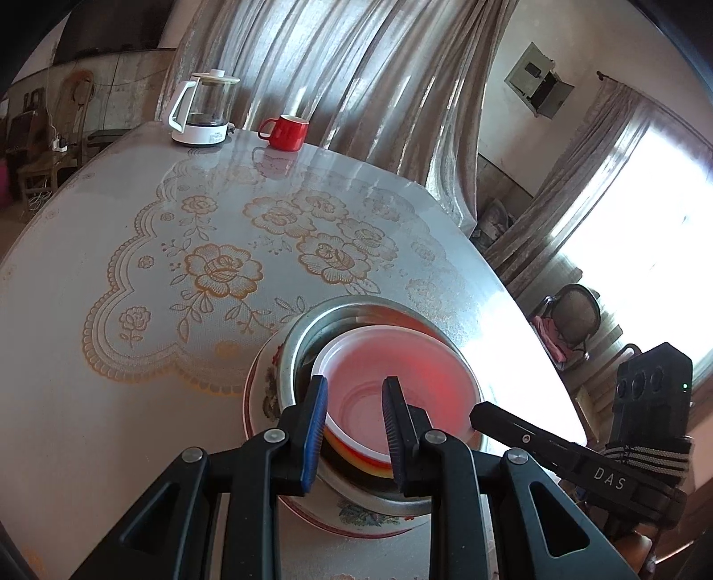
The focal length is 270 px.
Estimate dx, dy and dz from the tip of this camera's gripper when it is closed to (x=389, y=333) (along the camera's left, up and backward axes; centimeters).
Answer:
(-2.7, 1.9, -7.5)

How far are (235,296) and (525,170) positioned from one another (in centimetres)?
303.0

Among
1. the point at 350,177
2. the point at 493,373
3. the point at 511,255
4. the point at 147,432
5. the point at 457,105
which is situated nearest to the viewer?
the point at 147,432

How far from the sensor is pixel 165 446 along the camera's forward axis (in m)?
0.144

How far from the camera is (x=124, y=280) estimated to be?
0.666 ft

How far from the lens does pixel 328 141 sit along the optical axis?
1.545 metres

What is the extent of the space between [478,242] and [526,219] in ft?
1.842

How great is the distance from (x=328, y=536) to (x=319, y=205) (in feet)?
1.548

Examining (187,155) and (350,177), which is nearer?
(187,155)

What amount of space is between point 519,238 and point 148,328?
2.593m

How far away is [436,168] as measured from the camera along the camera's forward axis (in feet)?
5.333

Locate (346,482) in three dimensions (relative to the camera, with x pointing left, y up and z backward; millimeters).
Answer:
(4, -90, -125)

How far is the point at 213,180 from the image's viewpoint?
1.250 ft

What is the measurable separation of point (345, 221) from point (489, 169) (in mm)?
2464

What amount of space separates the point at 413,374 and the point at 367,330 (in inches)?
1.92

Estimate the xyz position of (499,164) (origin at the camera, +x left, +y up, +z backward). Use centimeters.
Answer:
(-141.5, 143.9, -211.1)

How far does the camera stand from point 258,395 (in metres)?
0.169

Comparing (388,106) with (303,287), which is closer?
(303,287)

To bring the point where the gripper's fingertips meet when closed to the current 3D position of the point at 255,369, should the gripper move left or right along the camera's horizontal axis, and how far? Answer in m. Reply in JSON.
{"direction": "left", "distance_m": 0.068}

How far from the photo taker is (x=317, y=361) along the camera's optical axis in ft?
0.553

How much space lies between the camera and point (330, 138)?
153.8 cm

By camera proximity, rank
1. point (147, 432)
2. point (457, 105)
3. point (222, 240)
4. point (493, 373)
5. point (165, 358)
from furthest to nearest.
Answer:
point (457, 105), point (493, 373), point (222, 240), point (165, 358), point (147, 432)

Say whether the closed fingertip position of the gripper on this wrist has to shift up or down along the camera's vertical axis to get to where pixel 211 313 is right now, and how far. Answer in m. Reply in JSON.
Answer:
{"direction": "up", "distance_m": 0.034}

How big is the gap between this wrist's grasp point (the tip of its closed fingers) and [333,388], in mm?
55

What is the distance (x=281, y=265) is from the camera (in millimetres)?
319

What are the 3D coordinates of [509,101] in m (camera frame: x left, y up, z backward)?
(-1.365, 1.850, -1.579)

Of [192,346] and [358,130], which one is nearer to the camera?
[192,346]
